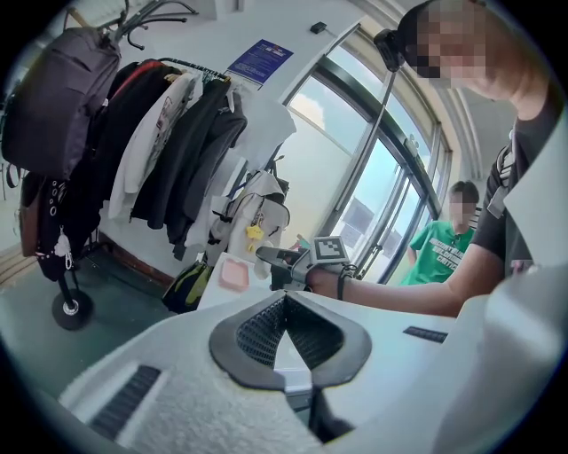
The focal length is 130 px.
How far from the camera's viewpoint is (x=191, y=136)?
0.37 meters

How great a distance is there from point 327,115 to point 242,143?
1.11 meters

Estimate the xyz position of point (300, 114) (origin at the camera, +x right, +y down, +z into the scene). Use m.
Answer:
(0.160, -1.070, 1.071)

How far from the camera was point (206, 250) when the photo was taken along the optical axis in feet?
1.86

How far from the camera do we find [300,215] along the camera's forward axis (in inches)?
50.12

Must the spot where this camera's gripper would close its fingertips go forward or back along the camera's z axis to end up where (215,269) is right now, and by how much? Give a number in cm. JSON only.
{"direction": "forward", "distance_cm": 25.6}

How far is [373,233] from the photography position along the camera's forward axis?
1.56 meters

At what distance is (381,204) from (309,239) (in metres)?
1.09

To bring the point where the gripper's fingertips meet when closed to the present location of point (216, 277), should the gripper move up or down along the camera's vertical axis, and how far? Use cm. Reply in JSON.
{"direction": "down", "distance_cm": 9.1}

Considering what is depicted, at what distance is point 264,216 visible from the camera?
643 mm

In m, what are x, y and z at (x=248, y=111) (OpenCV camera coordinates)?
(-0.186, -0.597, 0.560)

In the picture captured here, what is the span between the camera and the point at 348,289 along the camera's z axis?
0.20m

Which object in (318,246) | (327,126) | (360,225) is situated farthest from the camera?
(360,225)

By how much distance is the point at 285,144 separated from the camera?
1.09 m

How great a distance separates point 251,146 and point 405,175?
209.8 cm

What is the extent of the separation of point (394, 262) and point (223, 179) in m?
2.53

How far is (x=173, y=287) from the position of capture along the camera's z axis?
0.60m

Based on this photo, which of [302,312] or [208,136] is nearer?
[302,312]

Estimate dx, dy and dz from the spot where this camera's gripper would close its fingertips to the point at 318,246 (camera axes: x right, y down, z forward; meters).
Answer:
(0.058, -0.014, 0.140)

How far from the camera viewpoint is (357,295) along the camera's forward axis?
0.618 feet

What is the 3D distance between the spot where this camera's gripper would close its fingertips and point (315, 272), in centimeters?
12.6

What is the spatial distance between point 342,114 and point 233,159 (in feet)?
4.27

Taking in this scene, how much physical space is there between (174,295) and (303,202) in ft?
3.98

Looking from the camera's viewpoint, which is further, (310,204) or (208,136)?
(310,204)

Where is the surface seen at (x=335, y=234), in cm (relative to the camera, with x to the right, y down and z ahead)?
(57.3, 10.1, 144.4)

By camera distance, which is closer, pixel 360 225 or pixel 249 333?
pixel 249 333

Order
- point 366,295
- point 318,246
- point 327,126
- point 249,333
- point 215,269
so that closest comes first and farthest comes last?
point 249,333, point 366,295, point 318,246, point 215,269, point 327,126
